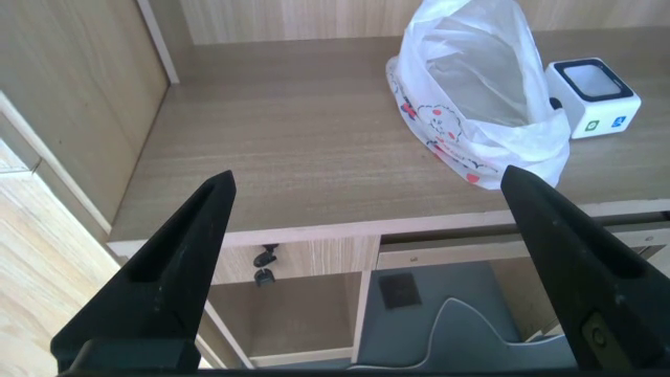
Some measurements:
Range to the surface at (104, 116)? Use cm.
39.7 centimeters

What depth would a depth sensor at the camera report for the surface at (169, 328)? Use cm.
8.1 centimeters

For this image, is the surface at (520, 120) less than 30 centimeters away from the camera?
no

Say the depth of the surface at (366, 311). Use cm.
109.3 centimeters

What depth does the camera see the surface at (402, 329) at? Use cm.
106.0 centimeters

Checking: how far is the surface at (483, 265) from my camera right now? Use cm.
119.6 centimeters

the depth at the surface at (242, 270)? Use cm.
49.0 centimeters

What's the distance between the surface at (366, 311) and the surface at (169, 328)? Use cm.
107.1 centimeters

